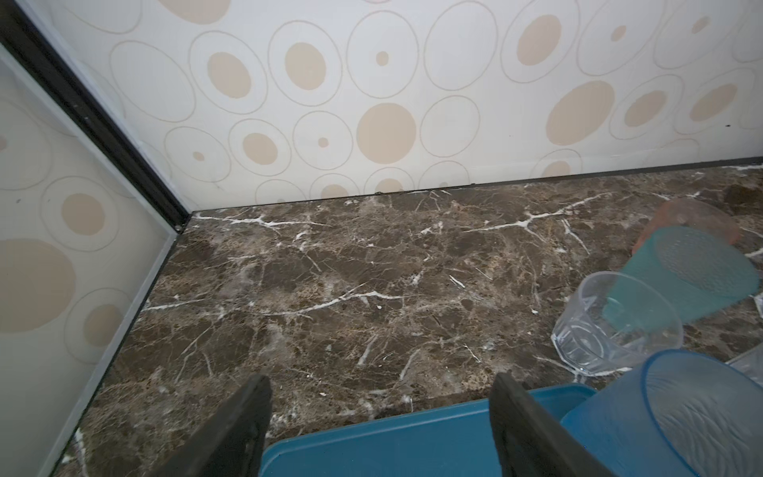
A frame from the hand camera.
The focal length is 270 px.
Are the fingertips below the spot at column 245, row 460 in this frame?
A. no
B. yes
A. no
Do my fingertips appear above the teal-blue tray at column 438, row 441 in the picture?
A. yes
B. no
A. yes
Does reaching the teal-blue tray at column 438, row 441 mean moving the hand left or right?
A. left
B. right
B. right
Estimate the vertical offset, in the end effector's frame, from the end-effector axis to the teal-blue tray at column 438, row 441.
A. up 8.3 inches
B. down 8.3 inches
B. down 8.3 inches
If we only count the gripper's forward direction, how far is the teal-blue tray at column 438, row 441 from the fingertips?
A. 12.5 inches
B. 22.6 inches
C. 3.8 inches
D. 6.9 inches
C. 3.8 inches
